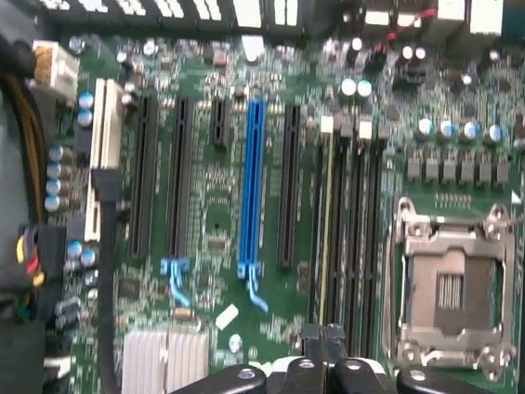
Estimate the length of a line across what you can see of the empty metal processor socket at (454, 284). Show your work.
Actual span ≈ 8.4 cm
Edge pixels: (454, 218), (454, 367)
Apparent span = 367 - 218 = 149 px
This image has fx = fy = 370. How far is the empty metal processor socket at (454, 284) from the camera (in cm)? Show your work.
Depth = focal length × actual span / apparent span = 370 × 8.4 / 149 = 20.9 cm
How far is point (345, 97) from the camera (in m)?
0.210
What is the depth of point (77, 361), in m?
0.204
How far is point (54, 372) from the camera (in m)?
0.192
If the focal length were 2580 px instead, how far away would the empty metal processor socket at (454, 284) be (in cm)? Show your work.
Depth = focal length × actual span / apparent span = 2580 × 8.4 / 149 = 145.4 cm
